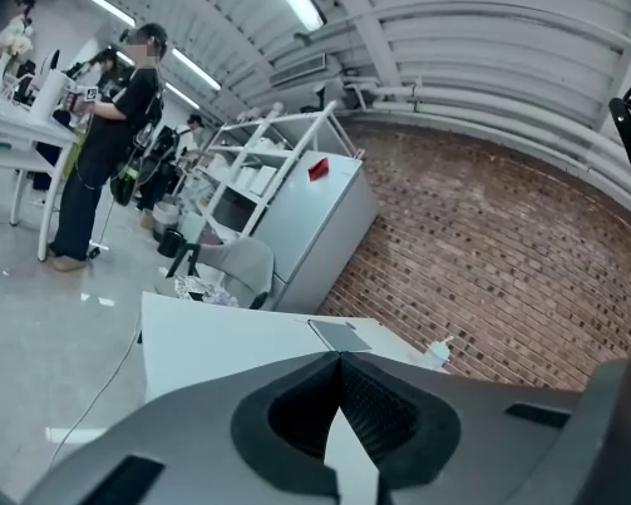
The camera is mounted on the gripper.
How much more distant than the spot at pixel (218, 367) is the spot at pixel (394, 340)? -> 0.690 m
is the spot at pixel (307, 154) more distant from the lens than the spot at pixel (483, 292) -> yes
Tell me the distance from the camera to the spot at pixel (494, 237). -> 0.996 m
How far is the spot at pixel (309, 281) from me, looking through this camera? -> 1.271 m
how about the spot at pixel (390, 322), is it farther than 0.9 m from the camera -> yes
